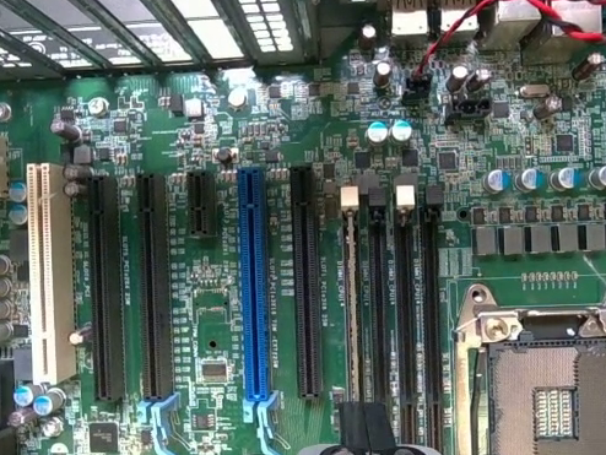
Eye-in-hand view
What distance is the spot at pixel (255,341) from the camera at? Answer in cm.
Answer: 18.9 centimeters
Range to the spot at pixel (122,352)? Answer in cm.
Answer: 19.9 centimeters
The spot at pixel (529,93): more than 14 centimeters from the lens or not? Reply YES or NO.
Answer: YES
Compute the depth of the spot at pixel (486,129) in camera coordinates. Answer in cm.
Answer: 18.9 centimeters
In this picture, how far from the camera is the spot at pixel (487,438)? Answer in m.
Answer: 0.184 meters
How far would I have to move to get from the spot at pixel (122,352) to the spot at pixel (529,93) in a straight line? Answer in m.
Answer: 0.194 meters
